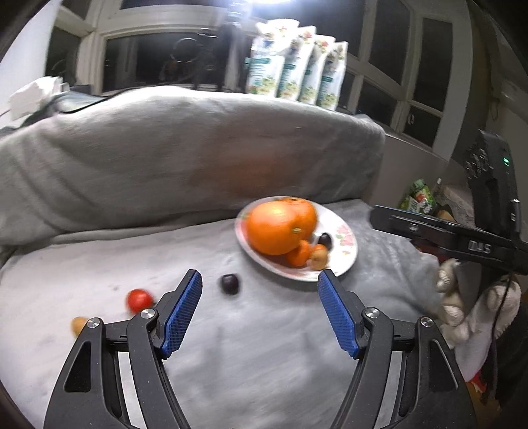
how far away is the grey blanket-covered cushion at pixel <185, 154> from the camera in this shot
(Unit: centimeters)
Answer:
23.2 centimeters
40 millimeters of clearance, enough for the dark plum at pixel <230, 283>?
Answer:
Yes
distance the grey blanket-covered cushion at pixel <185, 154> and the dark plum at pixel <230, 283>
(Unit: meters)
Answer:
0.164 meters
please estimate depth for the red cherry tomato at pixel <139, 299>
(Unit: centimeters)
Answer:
16.8 centimeters
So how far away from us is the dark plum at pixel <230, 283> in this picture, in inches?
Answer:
8.6 inches
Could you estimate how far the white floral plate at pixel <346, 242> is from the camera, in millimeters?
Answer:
292 millimeters
